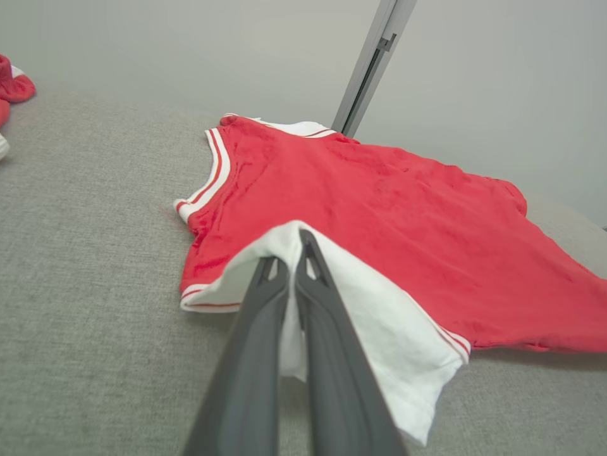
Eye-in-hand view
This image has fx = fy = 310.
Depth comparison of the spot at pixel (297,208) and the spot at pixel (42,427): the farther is the spot at pixel (297,208).
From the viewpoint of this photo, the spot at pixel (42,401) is 0.12 m away.
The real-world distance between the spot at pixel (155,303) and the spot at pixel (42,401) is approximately 0.06 m.
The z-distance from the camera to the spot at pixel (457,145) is 0.80 m.
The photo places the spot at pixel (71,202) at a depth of 0.20 m.
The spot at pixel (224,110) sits 0.68 m from the camera.
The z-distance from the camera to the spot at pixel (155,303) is 0.17 m.
